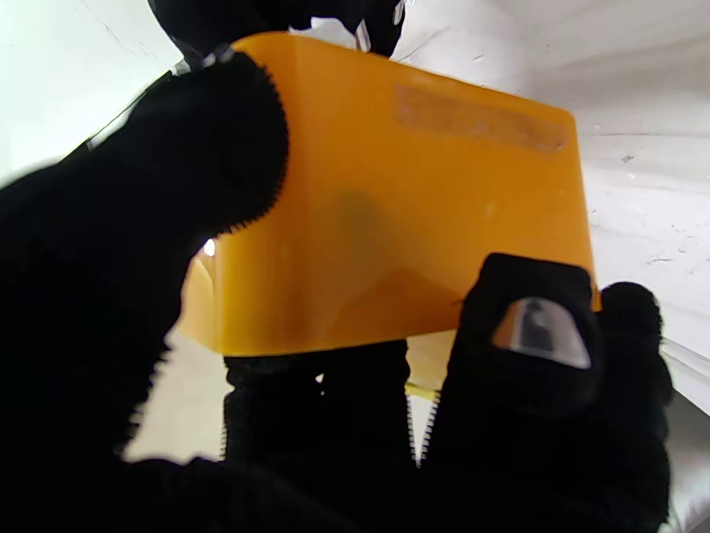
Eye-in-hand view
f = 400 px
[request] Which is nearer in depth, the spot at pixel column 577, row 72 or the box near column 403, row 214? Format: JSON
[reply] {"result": "box near column 403, row 214"}
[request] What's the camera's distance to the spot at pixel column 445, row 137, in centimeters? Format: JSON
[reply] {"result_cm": 11.4}
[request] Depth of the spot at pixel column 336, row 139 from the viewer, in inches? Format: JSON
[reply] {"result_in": 3.8}
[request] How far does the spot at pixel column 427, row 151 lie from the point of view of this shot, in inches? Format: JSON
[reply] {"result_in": 4.3}
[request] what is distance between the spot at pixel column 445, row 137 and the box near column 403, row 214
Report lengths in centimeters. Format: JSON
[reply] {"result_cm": 2.8}
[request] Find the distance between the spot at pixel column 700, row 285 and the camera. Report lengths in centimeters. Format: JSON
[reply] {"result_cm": 28.3}
